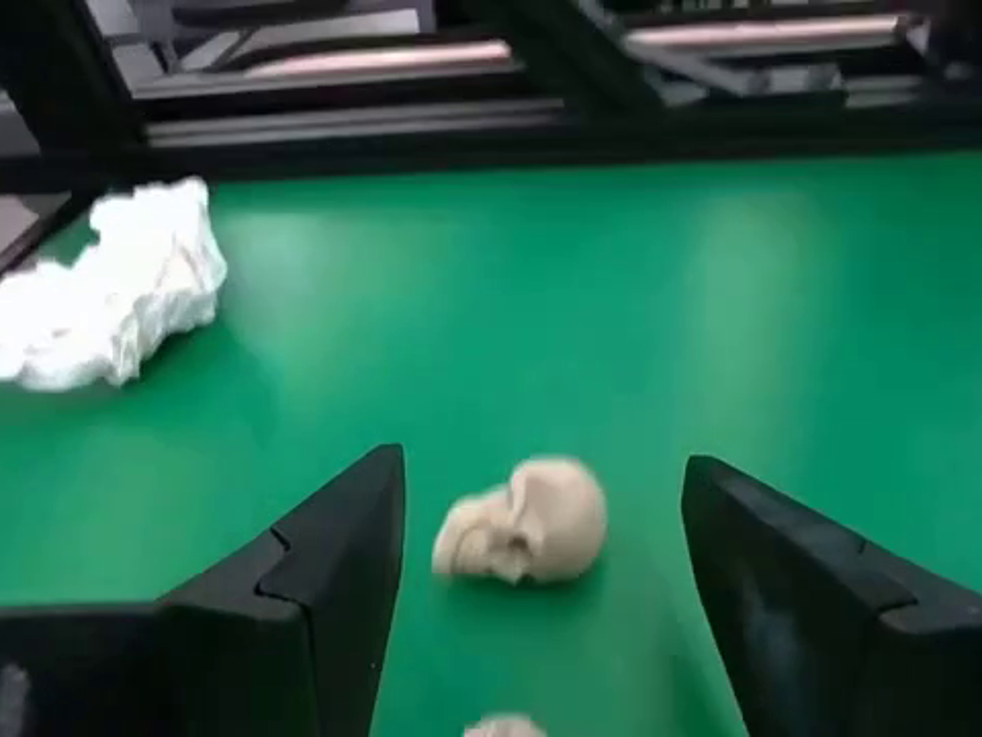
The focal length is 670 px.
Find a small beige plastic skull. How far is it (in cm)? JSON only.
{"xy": [524, 521], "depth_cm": 12.3}
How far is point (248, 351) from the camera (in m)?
0.198
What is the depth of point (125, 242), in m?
0.197
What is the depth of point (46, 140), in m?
0.281
